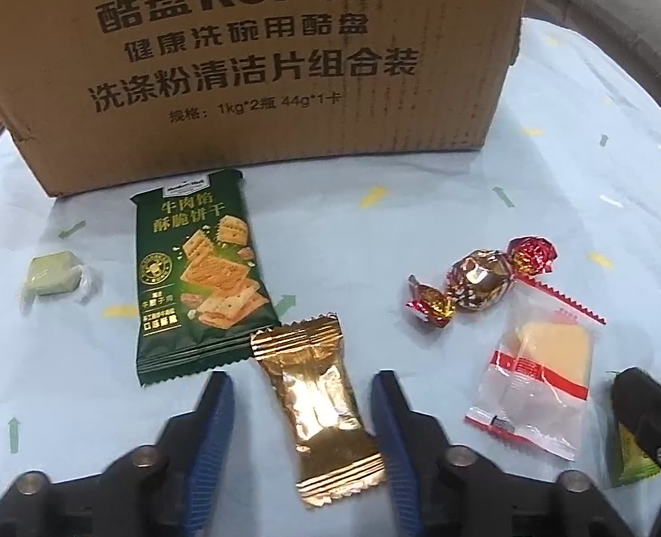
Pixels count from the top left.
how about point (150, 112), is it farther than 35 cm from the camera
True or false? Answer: False
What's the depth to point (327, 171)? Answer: 18 cm
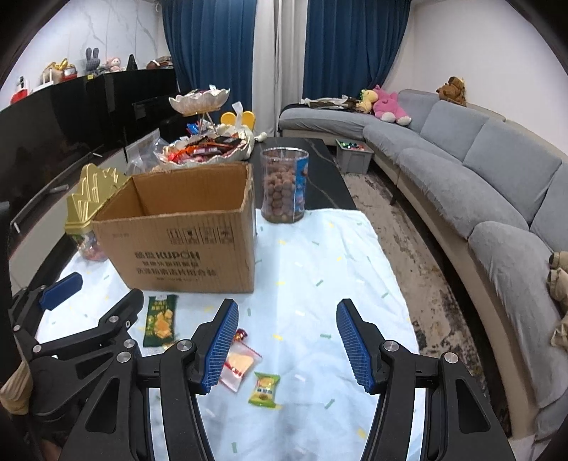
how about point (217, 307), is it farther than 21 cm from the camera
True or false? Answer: True
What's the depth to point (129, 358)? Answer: 6 cm
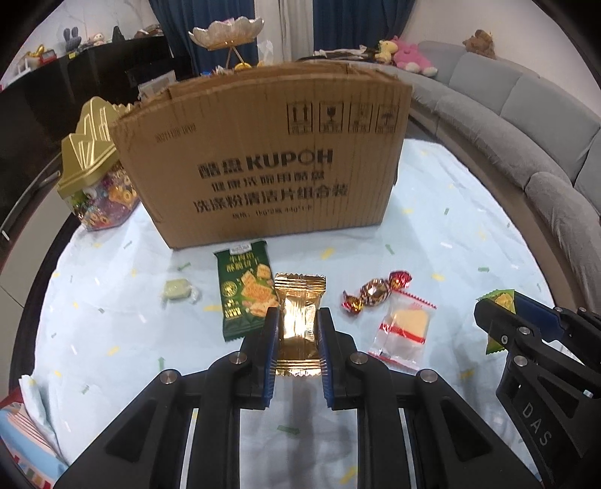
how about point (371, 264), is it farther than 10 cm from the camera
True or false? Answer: True
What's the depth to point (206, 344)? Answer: 17 cm
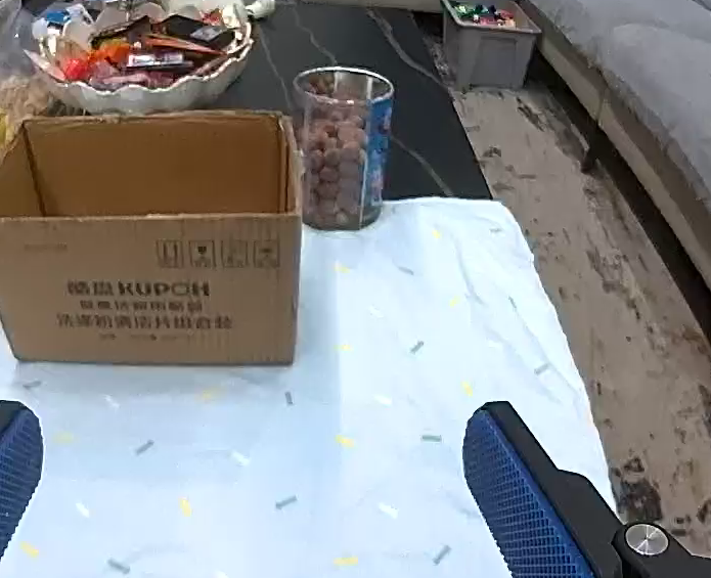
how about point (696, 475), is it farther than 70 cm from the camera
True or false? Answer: True
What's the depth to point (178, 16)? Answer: 79 cm
